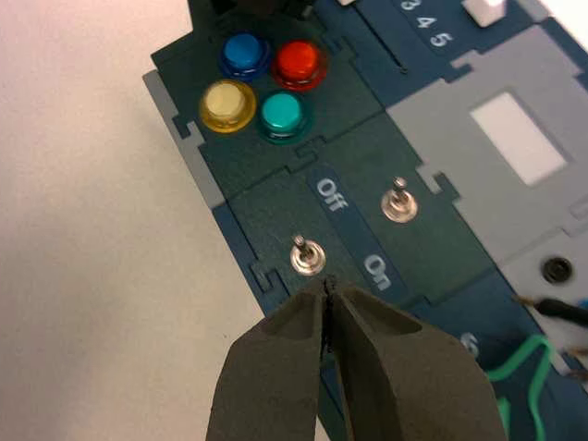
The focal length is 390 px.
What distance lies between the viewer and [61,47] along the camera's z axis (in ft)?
1.206

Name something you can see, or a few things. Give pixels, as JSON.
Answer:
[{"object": "green wire", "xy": [513, 361]}]

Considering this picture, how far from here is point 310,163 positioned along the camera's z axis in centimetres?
21.0

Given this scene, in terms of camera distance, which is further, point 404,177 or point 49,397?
point 49,397

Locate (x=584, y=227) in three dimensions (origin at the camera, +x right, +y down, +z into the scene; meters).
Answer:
(0.139, 0.004, 0.183)

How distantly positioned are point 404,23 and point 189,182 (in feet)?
0.625

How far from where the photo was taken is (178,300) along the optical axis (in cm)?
29.0

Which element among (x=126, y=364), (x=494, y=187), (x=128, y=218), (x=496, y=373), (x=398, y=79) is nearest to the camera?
(x=496, y=373)

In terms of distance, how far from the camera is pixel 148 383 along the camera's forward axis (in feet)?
0.913

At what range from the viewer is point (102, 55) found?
358mm

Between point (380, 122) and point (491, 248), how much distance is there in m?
0.085

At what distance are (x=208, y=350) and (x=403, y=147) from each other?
0.190 metres

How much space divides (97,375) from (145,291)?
0.222 ft

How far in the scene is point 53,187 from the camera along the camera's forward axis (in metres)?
0.330

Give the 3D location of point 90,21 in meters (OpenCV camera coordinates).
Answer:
(-0.191, -0.187, 0.371)

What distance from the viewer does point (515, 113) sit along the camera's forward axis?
203 mm

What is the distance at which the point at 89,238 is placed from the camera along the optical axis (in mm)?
313

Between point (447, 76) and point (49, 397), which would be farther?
point (49, 397)
